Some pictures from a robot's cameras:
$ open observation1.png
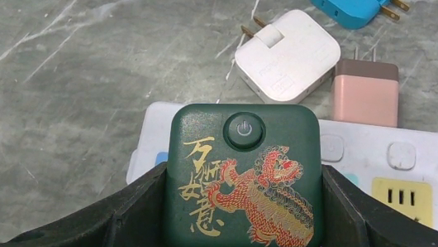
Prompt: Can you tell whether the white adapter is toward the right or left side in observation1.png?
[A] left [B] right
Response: [B]

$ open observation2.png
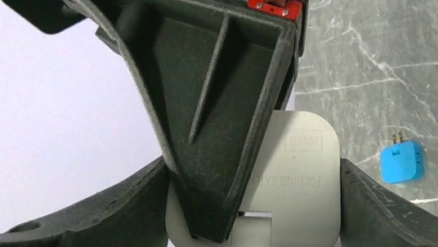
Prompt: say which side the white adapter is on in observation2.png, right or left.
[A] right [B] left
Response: [A]

